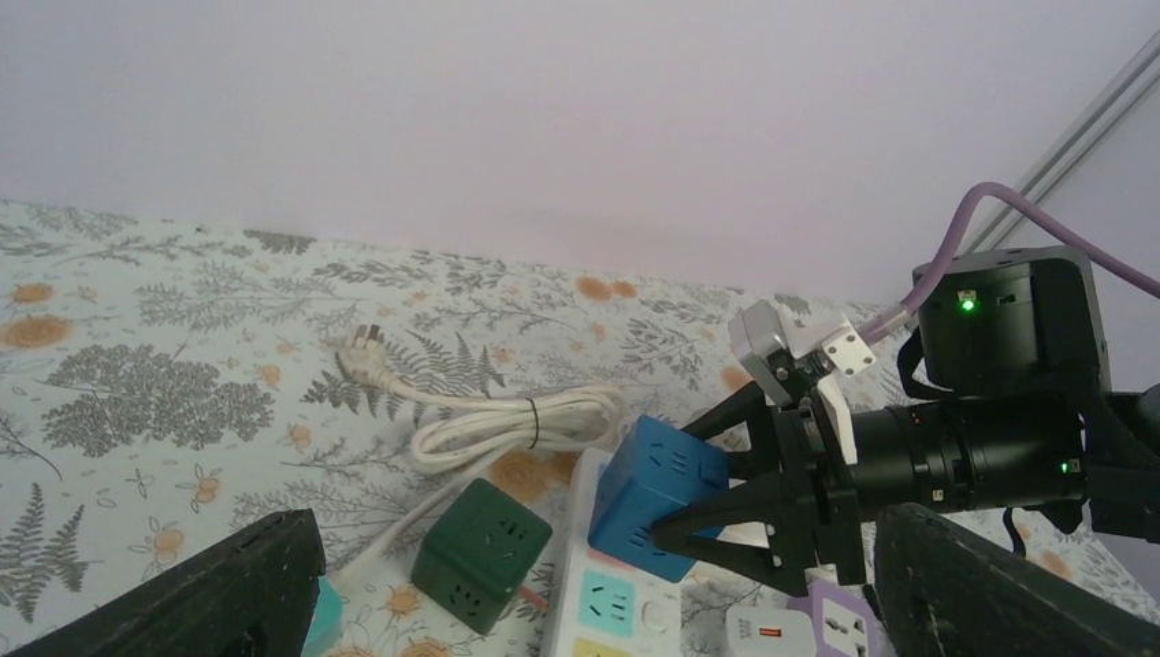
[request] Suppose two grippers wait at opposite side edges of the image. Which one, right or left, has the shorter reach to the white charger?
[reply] Right
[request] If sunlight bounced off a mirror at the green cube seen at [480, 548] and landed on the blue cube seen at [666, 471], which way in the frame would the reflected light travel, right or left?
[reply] Right
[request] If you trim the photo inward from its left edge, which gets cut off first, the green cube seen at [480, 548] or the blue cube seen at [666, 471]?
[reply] The green cube
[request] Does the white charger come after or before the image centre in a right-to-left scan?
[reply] Before
